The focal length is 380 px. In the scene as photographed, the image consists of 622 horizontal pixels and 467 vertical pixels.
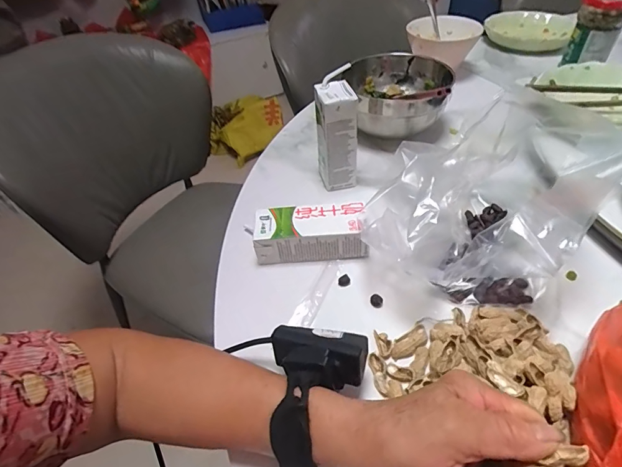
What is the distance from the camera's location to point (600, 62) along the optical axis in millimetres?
554

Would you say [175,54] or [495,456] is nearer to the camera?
[495,456]

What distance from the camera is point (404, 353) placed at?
1.060 feet

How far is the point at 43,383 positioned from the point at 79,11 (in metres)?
2.406

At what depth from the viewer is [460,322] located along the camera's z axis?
1.117 ft

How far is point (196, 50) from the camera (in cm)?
216.7

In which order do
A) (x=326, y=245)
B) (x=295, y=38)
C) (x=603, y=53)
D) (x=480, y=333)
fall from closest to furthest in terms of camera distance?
(x=480, y=333)
(x=326, y=245)
(x=603, y=53)
(x=295, y=38)

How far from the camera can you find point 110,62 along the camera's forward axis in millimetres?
848

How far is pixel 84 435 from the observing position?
237 millimetres

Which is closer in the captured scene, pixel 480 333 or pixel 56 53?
pixel 480 333

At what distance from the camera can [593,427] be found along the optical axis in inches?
9.70

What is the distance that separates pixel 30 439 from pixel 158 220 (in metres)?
0.834

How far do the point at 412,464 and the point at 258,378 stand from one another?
110 millimetres

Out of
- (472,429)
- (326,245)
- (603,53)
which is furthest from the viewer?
(603,53)

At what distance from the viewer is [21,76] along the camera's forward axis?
2.783 feet

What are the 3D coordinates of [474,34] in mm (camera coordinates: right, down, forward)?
(283, -343, 654)

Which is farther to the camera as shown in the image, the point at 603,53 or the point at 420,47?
the point at 420,47

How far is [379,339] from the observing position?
336 millimetres

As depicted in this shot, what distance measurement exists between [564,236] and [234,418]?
0.263 metres

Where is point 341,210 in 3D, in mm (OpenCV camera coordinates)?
(33, -25, 407)

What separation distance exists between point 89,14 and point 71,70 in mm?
1563

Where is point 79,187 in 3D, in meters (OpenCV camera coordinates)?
(-0.535, -0.106, 0.876)

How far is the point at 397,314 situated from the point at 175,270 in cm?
65.2
